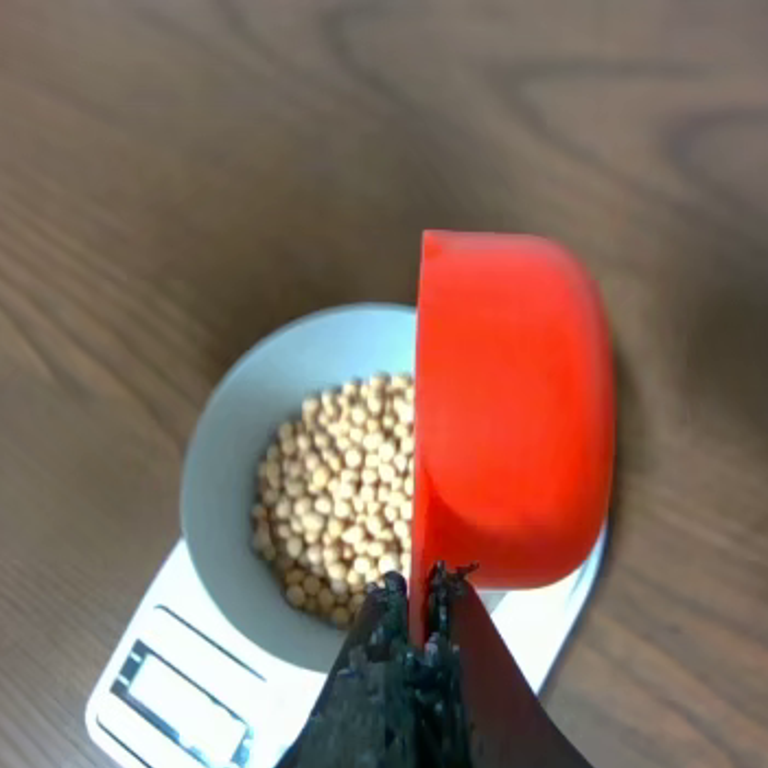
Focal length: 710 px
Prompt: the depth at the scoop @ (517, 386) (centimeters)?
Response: About 9.4 cm.

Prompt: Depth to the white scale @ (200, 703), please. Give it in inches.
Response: About 10.9 in.

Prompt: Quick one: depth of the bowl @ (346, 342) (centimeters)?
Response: About 25.5 cm.

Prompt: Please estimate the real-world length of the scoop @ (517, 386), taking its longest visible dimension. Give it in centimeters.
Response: About 5.2 cm.

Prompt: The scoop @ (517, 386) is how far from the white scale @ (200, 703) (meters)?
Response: About 0.240 m.

